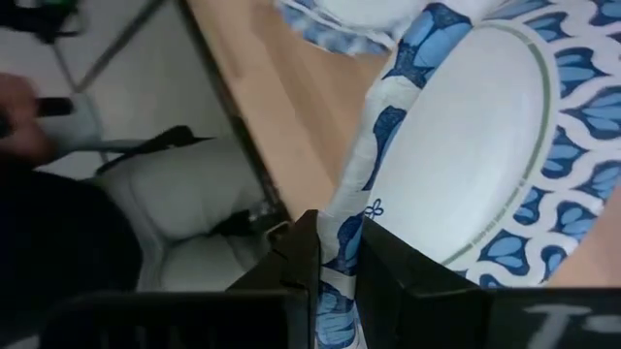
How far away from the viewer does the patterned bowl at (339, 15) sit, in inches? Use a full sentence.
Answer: The camera sees the patterned bowl at (339, 15) at a depth of 10.8 inches.
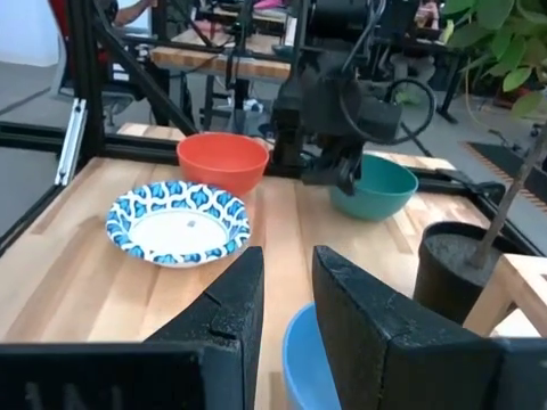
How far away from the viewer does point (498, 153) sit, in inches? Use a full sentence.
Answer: The camera sees point (498, 153) at a depth of 139.8 inches.
